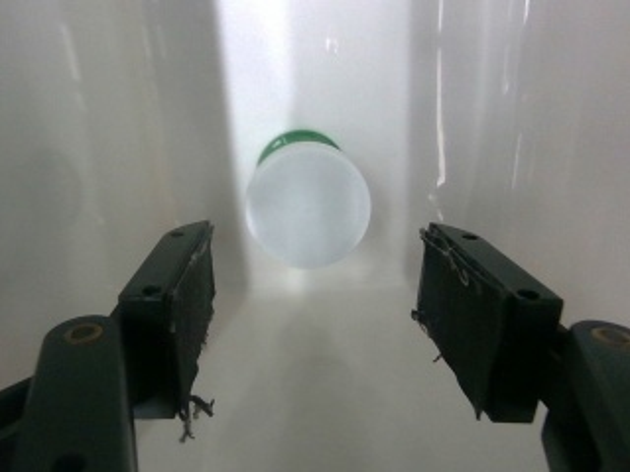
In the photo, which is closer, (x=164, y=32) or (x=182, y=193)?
(x=164, y=32)

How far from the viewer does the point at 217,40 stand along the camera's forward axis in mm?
169

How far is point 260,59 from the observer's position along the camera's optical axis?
6.80 inches

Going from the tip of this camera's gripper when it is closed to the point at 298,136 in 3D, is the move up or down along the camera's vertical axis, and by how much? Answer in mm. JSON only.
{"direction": "up", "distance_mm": 47}

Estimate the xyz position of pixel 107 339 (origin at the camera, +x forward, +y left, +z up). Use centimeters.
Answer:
(6.5, 3.3, -1.7)

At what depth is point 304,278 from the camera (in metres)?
0.210

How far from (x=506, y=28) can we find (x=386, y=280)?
117 mm

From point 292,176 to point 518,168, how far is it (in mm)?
114

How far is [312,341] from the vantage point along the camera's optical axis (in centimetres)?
22.3

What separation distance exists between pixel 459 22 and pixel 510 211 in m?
0.085

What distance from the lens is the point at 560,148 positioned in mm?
195

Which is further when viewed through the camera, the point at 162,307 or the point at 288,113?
the point at 288,113

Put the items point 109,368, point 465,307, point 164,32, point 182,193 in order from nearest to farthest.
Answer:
1. point 109,368
2. point 465,307
3. point 164,32
4. point 182,193

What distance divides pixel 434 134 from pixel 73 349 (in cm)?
16.5

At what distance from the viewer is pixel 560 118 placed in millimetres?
191

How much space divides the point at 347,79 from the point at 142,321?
0.456 feet

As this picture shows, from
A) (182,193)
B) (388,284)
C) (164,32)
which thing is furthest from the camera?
(388,284)

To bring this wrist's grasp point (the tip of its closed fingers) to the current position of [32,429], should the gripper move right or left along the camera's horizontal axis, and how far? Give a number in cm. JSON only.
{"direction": "left", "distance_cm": 3.2}

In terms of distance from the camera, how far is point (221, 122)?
18.0 centimetres

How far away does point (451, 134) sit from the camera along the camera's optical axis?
7.45 inches

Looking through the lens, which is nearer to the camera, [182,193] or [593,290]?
[182,193]

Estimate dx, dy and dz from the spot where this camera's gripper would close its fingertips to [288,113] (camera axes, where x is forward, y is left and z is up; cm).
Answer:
(6.8, 1.0, 5.9)

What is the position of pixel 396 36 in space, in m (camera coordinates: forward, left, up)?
(0.173, -0.032, 0.080)

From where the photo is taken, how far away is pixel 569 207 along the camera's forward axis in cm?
20.6

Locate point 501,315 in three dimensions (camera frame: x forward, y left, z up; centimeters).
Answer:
(7.9, -3.3, -1.4)

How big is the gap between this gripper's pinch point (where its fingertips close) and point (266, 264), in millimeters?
95

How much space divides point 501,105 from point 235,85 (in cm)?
11.1
